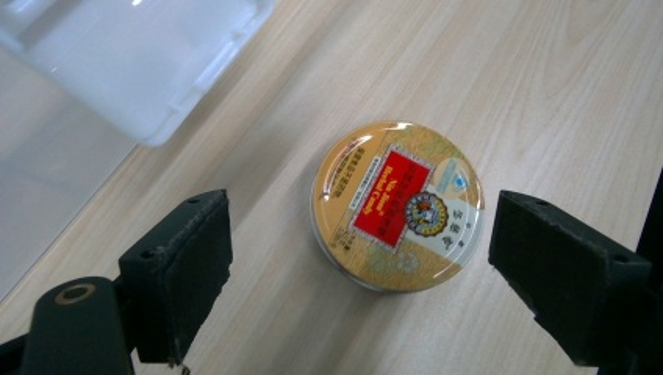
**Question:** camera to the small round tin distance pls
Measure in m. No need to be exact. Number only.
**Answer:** 0.14

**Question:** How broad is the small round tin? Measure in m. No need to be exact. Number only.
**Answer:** 0.07

